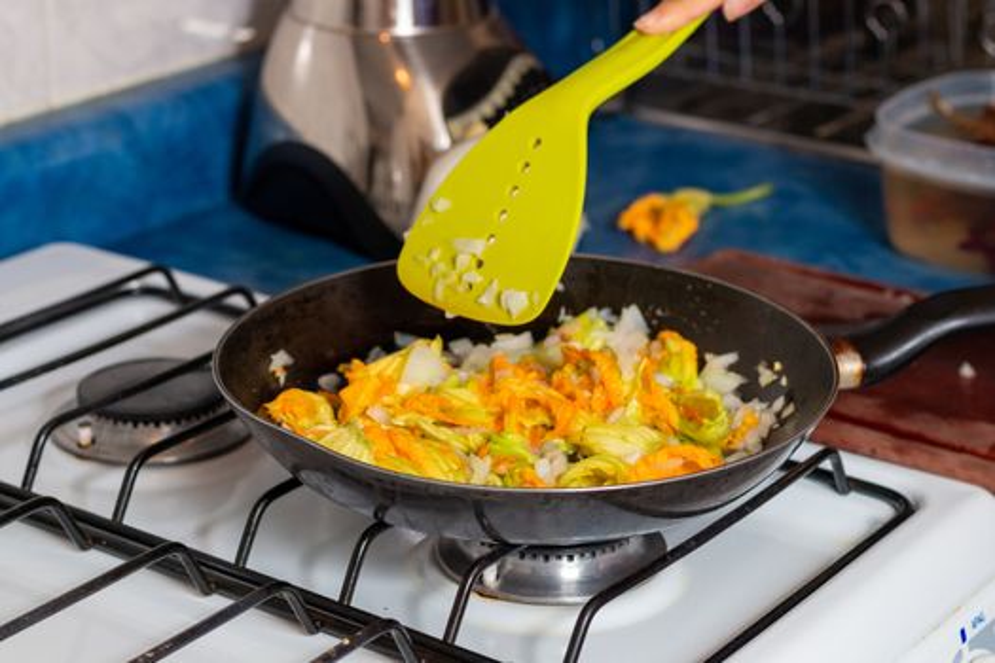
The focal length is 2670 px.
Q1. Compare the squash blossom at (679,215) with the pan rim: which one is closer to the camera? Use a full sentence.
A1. Comparing how far the squash blossom at (679,215) and the pan rim are from the camera, the nearer is the pan rim.

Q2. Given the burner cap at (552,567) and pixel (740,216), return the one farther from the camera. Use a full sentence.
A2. Between the burner cap at (552,567) and pixel (740,216), the object deeper in the scene is pixel (740,216).

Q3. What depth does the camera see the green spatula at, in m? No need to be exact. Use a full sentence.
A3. The camera is separated from the green spatula by 1.1 m.

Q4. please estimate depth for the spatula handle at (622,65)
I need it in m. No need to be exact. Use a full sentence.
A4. The distance between the lens and the spatula handle at (622,65) is 1.1 m.

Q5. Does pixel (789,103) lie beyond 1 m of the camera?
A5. Yes

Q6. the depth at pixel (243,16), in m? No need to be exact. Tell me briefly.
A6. Pixel (243,16) has a depth from the camera of 1.6 m.

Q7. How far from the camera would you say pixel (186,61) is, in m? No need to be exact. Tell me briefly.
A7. In camera coordinates, pixel (186,61) has a depth of 1.6 m.

